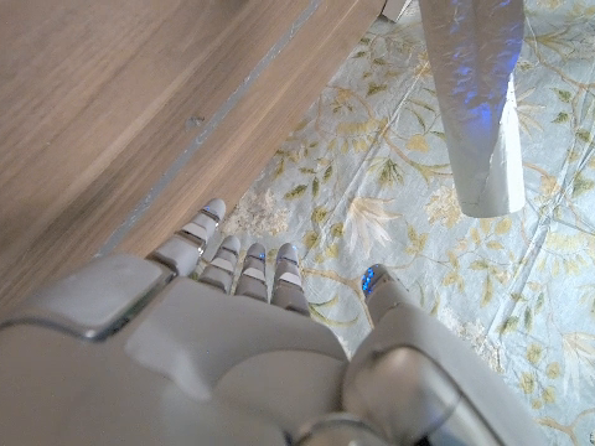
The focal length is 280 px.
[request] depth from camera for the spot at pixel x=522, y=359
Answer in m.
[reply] About 0.507 m
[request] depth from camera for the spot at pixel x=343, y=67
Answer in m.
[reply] About 0.683 m
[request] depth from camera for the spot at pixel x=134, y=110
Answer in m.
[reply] About 0.191 m
